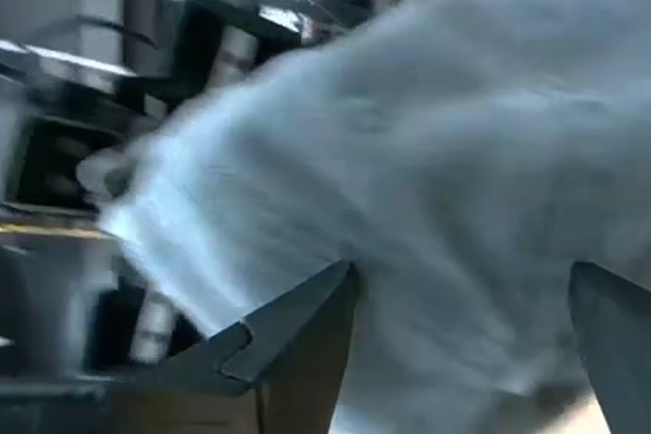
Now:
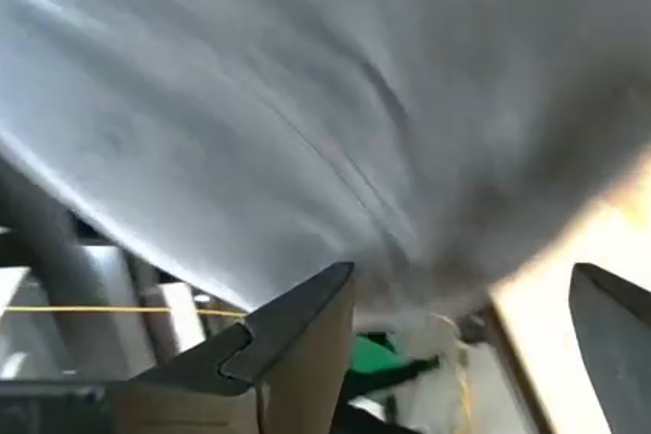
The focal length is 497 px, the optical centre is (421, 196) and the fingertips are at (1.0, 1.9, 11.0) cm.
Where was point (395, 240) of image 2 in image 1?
[497, 388]
